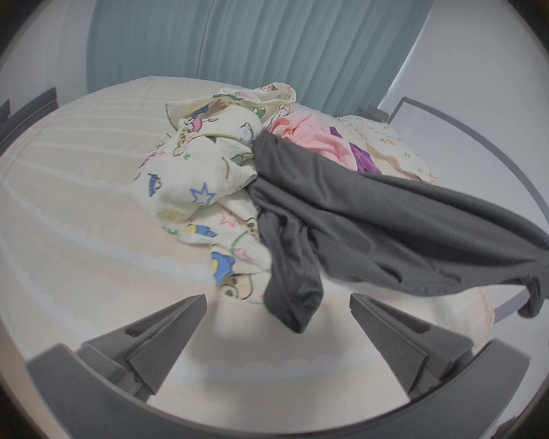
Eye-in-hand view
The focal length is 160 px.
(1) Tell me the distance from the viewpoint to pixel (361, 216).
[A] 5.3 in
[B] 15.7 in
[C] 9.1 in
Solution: A
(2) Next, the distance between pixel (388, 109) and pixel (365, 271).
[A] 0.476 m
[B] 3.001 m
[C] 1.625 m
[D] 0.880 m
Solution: C
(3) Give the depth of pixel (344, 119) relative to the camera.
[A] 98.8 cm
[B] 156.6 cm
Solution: A
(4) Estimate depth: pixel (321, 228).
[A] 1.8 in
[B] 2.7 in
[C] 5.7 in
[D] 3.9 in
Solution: C
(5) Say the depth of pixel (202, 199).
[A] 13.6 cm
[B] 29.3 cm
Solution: A
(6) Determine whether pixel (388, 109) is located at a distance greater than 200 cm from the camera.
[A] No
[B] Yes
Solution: A
